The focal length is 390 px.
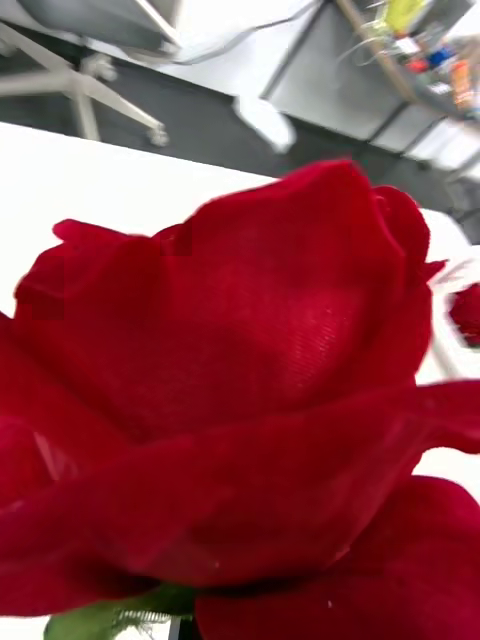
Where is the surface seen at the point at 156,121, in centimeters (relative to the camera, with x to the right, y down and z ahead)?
(-33.8, -82.7, 161.9)

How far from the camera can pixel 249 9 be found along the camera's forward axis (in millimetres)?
1792

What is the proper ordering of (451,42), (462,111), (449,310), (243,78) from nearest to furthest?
(449,310) < (462,111) < (243,78) < (451,42)

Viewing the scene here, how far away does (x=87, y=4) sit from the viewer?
41.54 inches

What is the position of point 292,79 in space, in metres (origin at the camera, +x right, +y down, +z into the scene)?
(0.315, -1.389, 2.238)

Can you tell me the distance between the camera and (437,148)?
3372mm

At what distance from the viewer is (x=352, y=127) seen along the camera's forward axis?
9.008 feet

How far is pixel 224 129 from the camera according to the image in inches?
80.53

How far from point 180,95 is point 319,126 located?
44.04 inches

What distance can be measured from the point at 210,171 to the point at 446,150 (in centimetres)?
368.9

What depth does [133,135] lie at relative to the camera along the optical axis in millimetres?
1652

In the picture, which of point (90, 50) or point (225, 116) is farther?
point (225, 116)

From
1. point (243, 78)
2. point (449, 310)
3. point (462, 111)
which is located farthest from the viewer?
point (243, 78)

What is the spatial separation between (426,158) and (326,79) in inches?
63.74

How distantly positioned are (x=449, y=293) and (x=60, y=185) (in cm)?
64.4

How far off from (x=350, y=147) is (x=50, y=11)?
7.362 feet

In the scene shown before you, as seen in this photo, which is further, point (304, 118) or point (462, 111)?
point (304, 118)

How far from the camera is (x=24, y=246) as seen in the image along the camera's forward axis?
13.78 inches

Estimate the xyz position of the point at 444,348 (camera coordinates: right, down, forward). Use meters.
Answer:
(0.325, 0.044, 0.613)

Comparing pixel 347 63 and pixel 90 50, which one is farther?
pixel 347 63

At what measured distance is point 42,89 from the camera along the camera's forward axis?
4.489 ft

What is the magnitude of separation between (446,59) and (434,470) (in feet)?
7.86

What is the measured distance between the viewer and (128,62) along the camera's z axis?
74.01 inches
